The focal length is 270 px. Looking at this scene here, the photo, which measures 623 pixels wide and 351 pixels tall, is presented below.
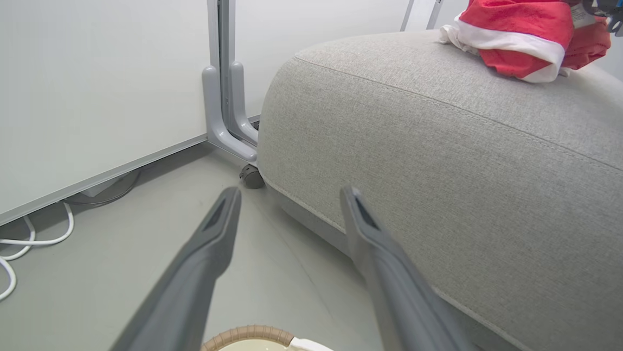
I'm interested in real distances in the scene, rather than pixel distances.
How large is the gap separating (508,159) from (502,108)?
0.054 m

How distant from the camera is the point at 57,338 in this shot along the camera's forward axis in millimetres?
336

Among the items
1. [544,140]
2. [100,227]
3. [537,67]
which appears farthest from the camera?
[100,227]

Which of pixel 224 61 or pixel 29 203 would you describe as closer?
pixel 29 203

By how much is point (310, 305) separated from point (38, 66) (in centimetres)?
55.3

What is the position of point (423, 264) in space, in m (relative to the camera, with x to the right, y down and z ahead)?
(0.144, 0.114, 0.345)

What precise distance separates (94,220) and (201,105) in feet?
1.098

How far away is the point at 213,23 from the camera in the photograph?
0.553 m

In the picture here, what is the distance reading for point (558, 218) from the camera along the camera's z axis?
0.241 meters

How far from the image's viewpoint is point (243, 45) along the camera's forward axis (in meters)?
0.644

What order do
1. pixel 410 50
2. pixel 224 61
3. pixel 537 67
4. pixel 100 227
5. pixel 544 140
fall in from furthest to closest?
pixel 224 61
pixel 100 227
pixel 410 50
pixel 537 67
pixel 544 140

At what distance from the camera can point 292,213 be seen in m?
0.508

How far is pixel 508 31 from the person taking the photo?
309 millimetres

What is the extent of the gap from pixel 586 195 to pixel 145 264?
23.29 inches

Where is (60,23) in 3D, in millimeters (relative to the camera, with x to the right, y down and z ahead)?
(-361, -221, 347)

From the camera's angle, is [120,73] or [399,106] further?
[120,73]

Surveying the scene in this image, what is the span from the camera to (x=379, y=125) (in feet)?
1.040

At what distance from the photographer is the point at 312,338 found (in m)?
0.399

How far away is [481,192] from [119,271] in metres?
0.543

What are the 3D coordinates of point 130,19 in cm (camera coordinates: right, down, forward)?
(-30.4, -26.4, 42.2)

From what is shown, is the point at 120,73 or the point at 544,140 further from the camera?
the point at 120,73

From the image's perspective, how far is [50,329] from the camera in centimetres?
34.3

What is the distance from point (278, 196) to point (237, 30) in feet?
1.356
